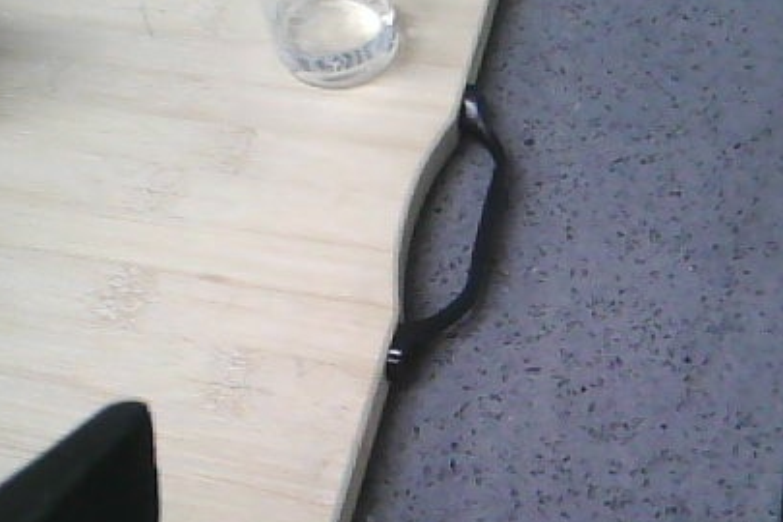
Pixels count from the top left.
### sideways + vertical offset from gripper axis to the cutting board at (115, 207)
11.8 centimetres left, 3.8 centimetres down.

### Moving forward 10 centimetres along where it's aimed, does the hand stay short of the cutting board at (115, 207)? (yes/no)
Yes.

